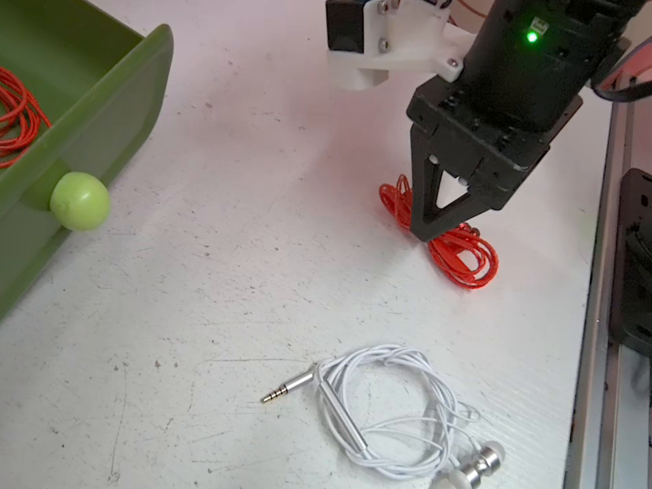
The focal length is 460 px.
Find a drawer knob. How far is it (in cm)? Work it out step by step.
Position in the image: (78, 203)
Endpoints: (68, 227), (94, 176)
Apparent size = √((94 − 68)² + (227 − 176)²) = 57 px
Real size ≈ 2.3 cm
Depth = focal length × real size ÷ apparent size = 460 × 2.3 ÷ 57 = 18.6 cm
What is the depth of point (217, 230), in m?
0.300
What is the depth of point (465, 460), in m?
0.243
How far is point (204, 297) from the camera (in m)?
0.271
